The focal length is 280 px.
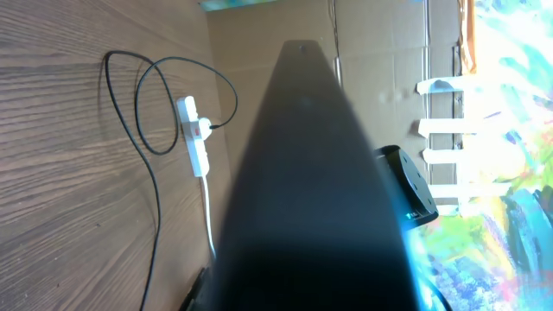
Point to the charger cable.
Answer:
(156, 199)

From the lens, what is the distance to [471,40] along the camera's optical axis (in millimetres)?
937

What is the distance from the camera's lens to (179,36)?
0.73m

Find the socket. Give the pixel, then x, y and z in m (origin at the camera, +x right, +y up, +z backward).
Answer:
(197, 139), at (-0.201, 0.043, -0.709)

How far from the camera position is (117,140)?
0.44 metres

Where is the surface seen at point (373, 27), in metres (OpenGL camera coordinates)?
(0.330, 0.442, -0.954)

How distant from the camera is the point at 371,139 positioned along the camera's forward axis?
1026mm

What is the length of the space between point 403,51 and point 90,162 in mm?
976

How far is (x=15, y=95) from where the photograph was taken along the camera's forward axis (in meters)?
0.29

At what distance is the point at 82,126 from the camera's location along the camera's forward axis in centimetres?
37.3

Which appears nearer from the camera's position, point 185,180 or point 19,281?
point 19,281

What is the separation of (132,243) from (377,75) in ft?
2.94

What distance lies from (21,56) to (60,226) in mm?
192

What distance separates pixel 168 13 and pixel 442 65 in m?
0.88

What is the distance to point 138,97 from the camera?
514 millimetres

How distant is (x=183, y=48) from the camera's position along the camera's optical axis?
0.75 metres

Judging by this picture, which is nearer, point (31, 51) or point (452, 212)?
point (31, 51)

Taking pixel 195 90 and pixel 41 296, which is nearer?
pixel 41 296

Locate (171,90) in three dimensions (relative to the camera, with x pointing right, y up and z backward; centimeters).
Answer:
(-24.5, 15.4, -65.1)
